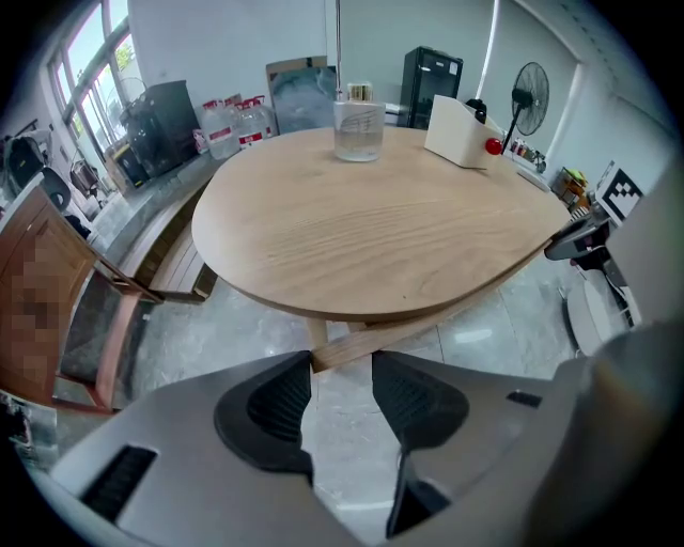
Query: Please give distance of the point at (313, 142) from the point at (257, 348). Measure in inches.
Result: ~23.5 in
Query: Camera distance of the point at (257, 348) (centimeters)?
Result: ~48.0 cm
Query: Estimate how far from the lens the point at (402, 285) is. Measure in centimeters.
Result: ~8.7 cm
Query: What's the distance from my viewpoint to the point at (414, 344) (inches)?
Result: ~19.1 in
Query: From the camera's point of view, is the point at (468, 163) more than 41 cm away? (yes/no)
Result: no
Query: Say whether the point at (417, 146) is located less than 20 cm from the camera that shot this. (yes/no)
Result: no
